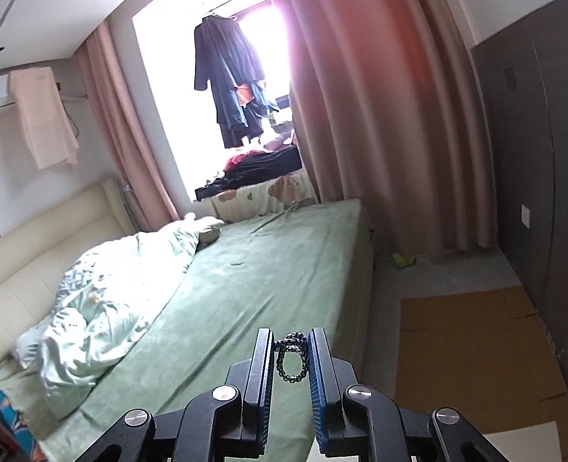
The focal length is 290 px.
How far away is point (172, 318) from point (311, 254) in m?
0.593

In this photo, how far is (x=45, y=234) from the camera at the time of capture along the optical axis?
1.600m

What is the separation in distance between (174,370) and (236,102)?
1801 mm

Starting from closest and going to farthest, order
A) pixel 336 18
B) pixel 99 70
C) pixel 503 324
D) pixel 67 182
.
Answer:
pixel 503 324, pixel 336 18, pixel 99 70, pixel 67 182

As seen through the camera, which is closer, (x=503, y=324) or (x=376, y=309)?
(x=503, y=324)

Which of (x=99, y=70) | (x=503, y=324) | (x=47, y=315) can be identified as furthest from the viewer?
(x=99, y=70)

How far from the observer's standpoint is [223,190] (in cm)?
202.9

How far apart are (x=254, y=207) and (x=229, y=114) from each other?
0.700 meters

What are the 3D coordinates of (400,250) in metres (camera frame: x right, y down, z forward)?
(0.688, 0.104, 1.610)

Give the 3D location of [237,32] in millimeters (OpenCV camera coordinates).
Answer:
(-373, -1595, 1902)

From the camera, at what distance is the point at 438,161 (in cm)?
132.6

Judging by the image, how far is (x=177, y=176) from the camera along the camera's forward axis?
2.026m

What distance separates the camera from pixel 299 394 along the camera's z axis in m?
0.528

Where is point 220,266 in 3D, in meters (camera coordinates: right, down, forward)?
(-0.300, 0.161, 1.334)

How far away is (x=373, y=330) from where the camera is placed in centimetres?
121.8

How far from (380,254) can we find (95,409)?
1648 mm

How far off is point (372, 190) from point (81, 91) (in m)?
2.581

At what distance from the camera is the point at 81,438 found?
49.1 cm

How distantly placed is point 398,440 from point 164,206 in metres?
2.246

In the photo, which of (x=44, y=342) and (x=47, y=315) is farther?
(x=47, y=315)

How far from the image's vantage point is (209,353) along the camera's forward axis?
72.8cm

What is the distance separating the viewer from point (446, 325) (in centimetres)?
107.1

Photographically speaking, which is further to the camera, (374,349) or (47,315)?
(47,315)
